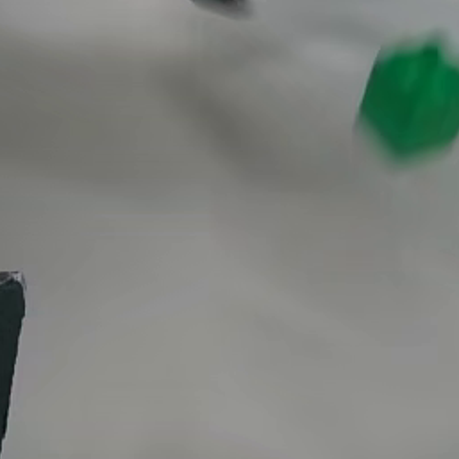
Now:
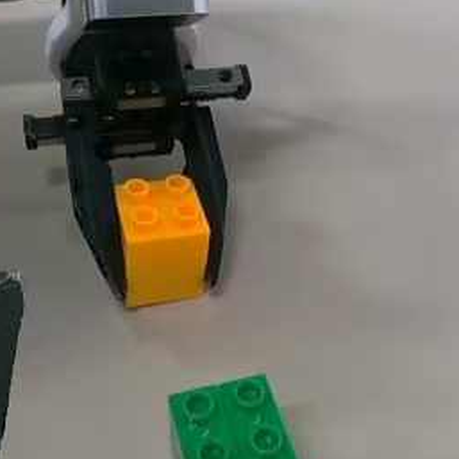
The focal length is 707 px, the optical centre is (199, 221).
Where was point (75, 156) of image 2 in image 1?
moved
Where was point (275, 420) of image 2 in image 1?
moved
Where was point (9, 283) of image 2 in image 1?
on the gripper
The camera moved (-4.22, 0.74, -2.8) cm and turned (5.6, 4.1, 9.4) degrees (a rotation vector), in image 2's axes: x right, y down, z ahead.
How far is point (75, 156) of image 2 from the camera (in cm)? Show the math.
In image 1: it moved, so can't triangulate
Depth ~ 27.5 cm
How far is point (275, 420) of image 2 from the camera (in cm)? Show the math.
In image 1: it moved, so can't triangulate
Depth ~ 20.2 cm
